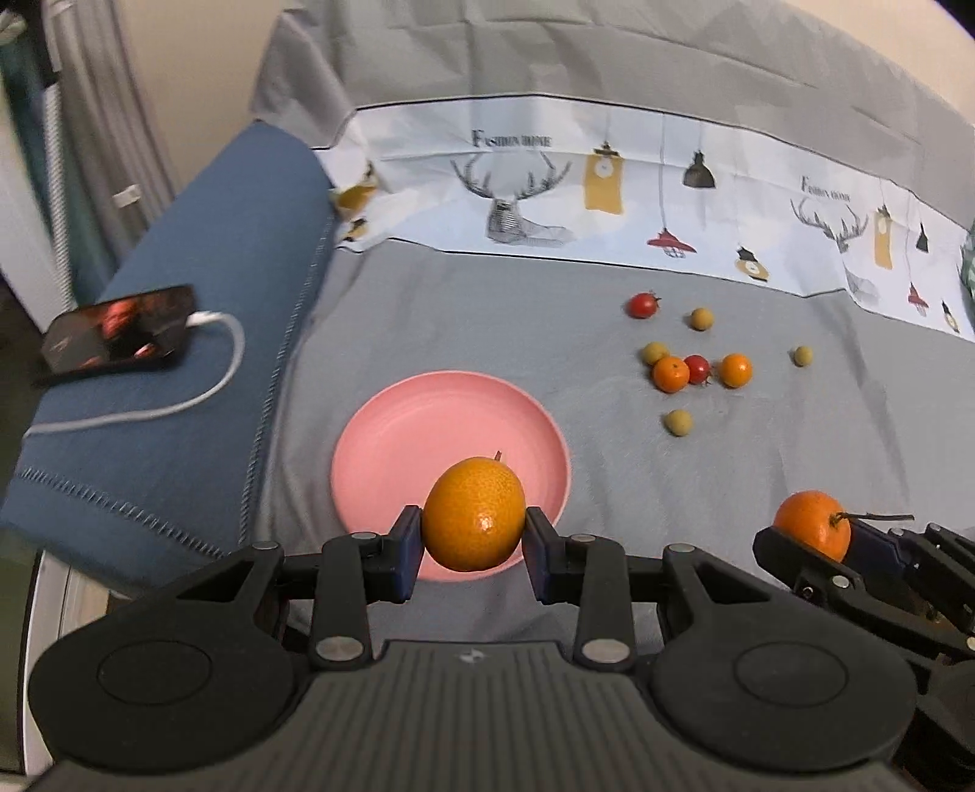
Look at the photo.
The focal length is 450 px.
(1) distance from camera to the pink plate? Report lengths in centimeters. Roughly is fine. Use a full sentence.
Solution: The picture puts the pink plate at a depth of 40 centimetres.
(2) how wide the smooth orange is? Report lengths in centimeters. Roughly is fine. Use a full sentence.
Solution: A grasp on the smooth orange requires a jaw opening of about 3 centimetres.
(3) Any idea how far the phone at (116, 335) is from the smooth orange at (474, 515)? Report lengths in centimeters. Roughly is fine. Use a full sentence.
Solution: In the real scene, the phone and the smooth orange are separated by 31 centimetres, point to point.
